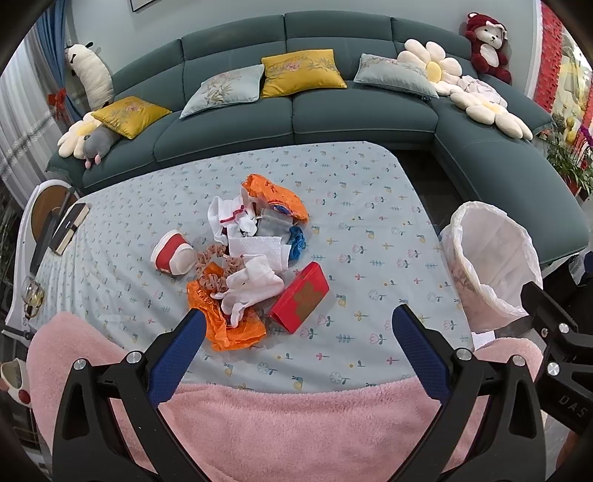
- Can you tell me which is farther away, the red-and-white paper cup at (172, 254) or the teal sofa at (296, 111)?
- The teal sofa is farther.
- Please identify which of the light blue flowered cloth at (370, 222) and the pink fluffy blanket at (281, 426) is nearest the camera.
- The pink fluffy blanket sits closer.
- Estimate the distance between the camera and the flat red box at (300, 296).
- It's 0.30 m away.
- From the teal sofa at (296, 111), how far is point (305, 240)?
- Straight line: 0.76 m.
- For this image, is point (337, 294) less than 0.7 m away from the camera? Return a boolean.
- true
